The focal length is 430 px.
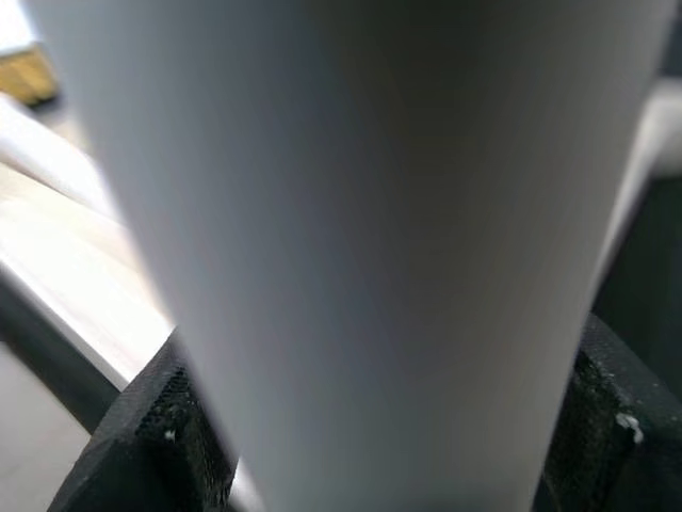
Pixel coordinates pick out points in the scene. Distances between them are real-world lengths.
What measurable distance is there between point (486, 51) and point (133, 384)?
0.065m

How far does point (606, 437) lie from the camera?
0.061m

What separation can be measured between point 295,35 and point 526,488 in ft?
0.241

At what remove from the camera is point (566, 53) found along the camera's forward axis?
0.042m

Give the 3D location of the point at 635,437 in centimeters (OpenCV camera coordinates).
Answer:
(3.9, 2.5, 5.7)

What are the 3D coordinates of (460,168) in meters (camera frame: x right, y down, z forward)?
(0.012, -0.008, 0.043)

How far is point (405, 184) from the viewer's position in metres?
0.043

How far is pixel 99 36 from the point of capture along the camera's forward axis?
1.62 inches

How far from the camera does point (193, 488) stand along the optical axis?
0.211 ft

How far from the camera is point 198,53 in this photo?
3.9 cm

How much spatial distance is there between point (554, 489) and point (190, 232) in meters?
0.069

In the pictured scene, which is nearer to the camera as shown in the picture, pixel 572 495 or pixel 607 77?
pixel 607 77

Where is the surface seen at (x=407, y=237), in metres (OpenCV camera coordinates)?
(0.007, -0.001, 0.046)

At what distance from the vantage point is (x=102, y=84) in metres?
0.045

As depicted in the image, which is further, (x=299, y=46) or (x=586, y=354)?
(x=586, y=354)

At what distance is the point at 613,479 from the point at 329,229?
2.15 inches

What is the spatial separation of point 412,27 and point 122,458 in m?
0.062

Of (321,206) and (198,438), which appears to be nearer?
(321,206)

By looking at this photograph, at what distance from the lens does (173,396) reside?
0.063 metres

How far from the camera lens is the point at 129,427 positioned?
0.195 ft
